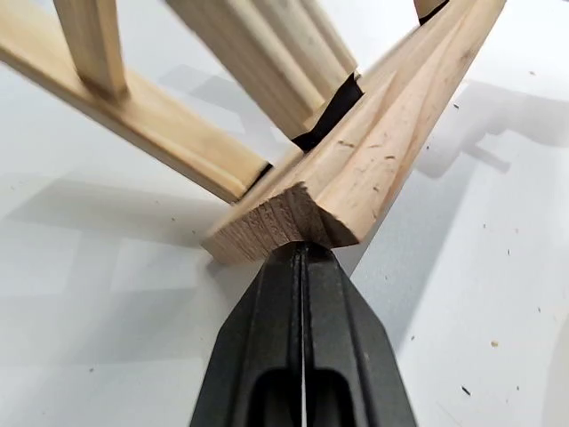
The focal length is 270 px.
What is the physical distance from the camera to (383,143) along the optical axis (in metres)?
0.087

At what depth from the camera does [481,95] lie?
31.4cm

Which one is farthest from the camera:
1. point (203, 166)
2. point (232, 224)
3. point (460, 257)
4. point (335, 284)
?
point (460, 257)

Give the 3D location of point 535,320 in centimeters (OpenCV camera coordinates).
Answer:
(15.7, 5.8, 17.5)

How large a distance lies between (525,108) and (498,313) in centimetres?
26.1

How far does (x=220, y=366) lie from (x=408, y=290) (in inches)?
6.16

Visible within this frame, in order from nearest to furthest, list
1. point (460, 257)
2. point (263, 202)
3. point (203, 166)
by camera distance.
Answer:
point (263, 202), point (203, 166), point (460, 257)

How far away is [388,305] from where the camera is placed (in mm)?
178

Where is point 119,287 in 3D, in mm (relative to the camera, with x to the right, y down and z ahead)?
(-116, 38, 179)

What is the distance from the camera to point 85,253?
0.192 meters

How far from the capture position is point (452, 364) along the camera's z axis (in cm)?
16.0

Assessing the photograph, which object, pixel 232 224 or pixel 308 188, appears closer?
pixel 308 188

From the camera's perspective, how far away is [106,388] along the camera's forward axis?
0.483 ft

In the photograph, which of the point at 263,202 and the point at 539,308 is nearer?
the point at 263,202

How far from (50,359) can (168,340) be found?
66mm

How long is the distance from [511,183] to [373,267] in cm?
15.9

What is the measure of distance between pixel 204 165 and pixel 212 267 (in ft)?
0.232

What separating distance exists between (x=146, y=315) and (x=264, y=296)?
5.41 inches

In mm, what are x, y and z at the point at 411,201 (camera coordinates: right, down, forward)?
(98, -25, 227)

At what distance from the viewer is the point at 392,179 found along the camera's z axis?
0.086 metres

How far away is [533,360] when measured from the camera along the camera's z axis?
0.161 metres

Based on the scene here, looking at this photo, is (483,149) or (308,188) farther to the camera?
(483,149)

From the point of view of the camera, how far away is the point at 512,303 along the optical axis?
0.181 metres
